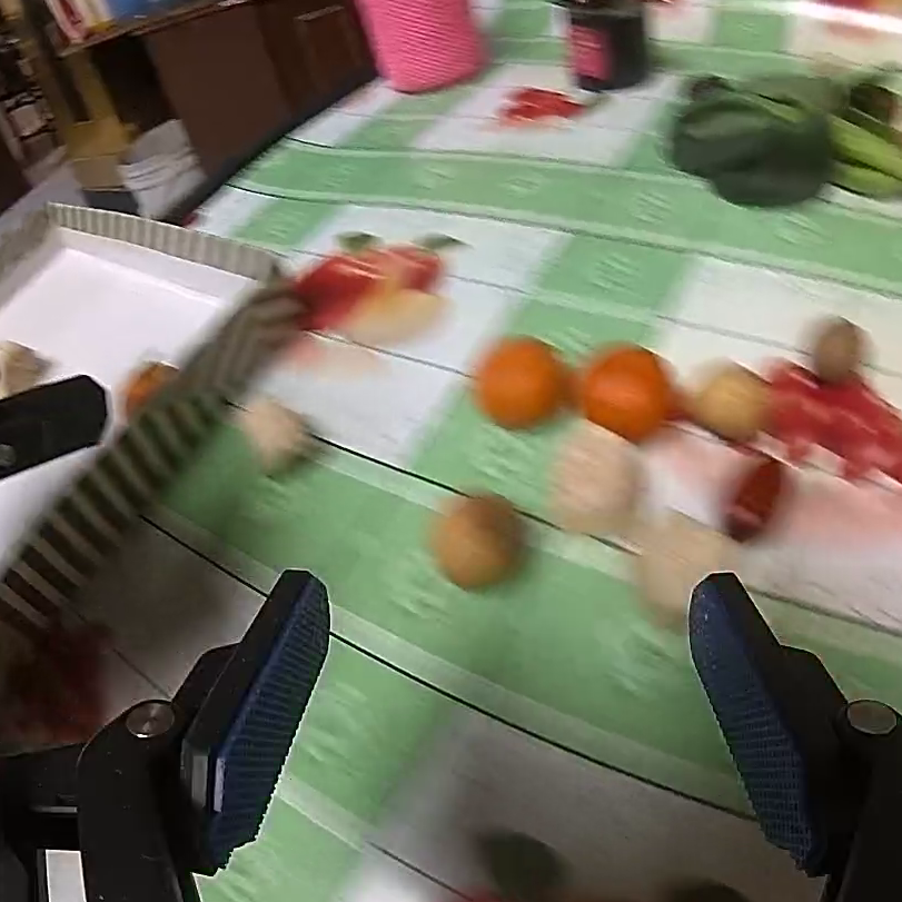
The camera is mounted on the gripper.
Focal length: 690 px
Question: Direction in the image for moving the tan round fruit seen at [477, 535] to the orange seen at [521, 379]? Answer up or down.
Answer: Up.

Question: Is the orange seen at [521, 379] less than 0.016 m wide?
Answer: No.

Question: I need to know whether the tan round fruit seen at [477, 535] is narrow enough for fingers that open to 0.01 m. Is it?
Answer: No.

